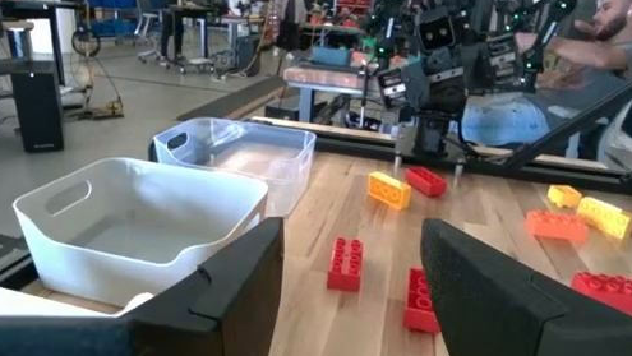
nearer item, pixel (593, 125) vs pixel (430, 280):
Pixel (430, 280)
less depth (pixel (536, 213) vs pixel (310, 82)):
Pixel (536, 213)
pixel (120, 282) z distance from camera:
338 mm
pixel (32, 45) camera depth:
3488 mm
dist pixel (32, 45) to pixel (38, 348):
4349 mm
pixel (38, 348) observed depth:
36 mm
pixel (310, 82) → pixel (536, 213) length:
1397 mm
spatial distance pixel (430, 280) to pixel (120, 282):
308 mm
